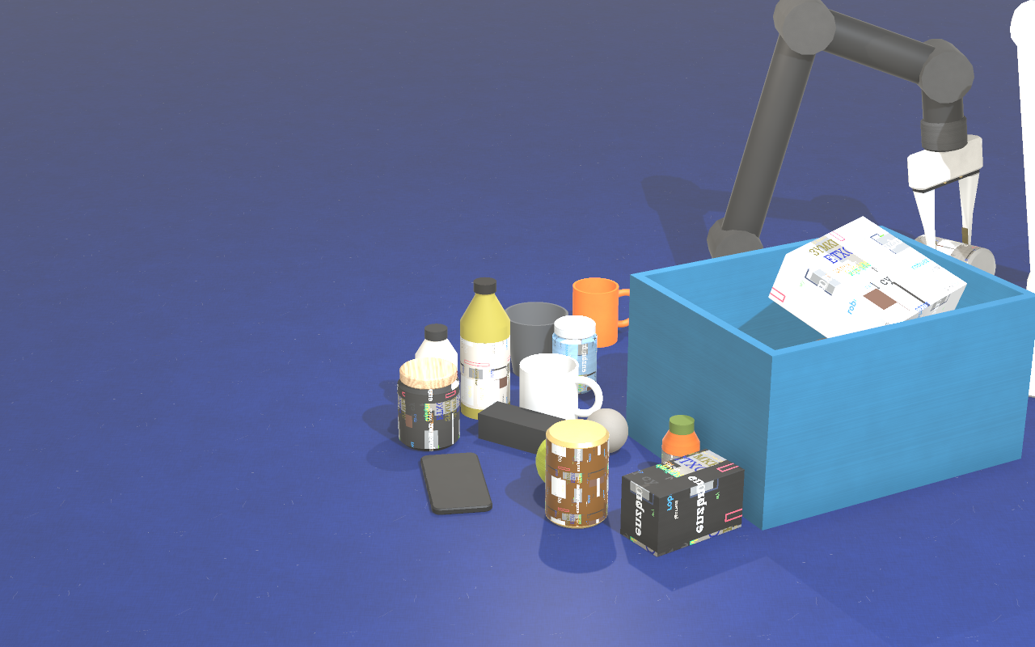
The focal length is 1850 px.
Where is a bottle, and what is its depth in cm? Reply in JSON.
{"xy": [484, 351], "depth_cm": 240.3}
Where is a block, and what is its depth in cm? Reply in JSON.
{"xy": [514, 426], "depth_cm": 234.9}
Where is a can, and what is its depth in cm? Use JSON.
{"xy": [576, 473], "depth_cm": 213.0}
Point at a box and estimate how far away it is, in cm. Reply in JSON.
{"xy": [862, 281], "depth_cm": 223.9}
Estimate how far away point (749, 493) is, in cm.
216.9
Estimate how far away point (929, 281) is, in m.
2.280
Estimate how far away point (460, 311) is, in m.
2.801
